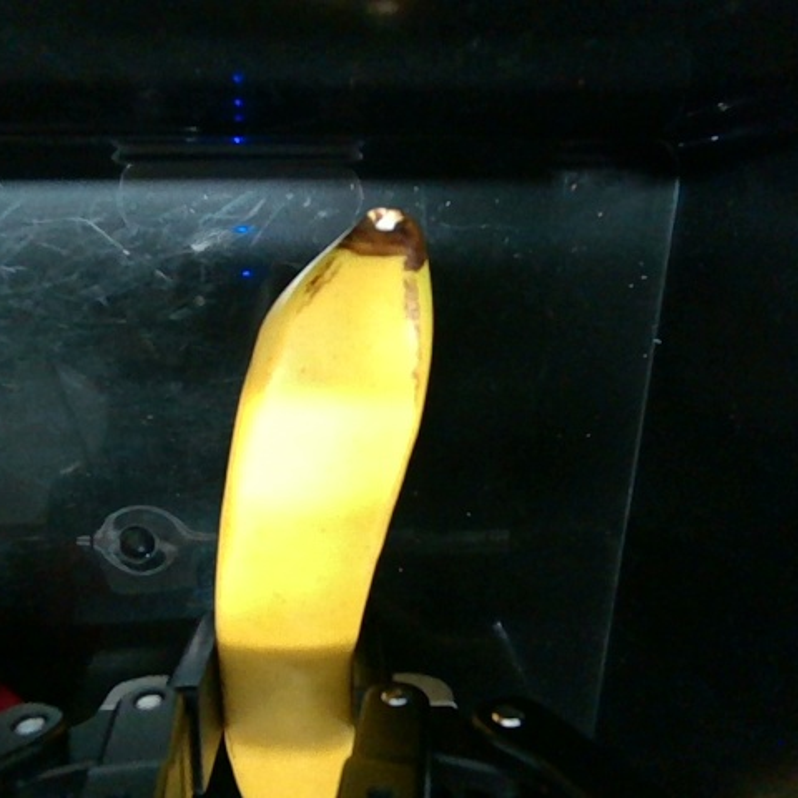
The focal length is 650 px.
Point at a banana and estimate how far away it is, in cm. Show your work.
Position in the image: (338, 369)
Opposite edges: (227, 484), (390, 518)
Span in the image = sqrt((390 - 227)**2 + (518 - 484)**2) = 167 px
Actual span ~ 3.4 cm
Distance from the camera = focal length * actual span / span in the image = 650 * 3.4 / 167 = 13.2 cm
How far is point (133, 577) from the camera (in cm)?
18.5
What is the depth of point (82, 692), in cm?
19.6
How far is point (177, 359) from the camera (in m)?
0.168
